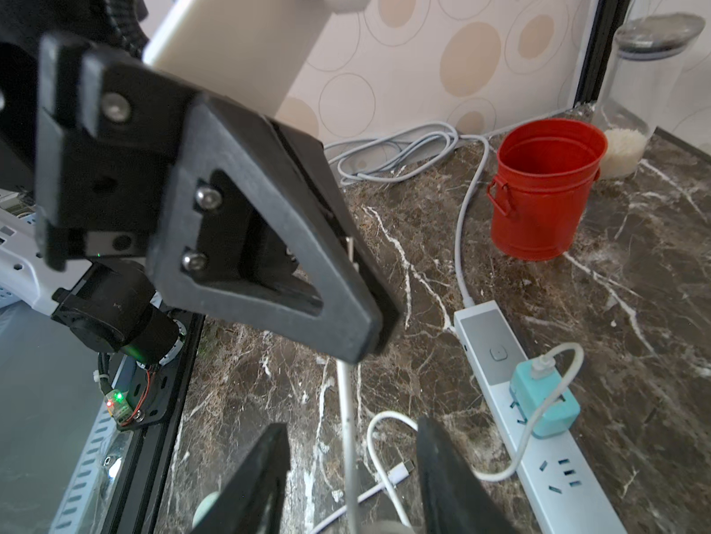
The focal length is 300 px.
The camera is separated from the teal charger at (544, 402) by 7.6 inches.
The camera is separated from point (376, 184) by 21.2 inches.
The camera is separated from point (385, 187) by 20.7 inches.
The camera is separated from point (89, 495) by 12.8 inches.
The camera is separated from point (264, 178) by 3.2 inches.
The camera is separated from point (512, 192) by 12.2 inches.
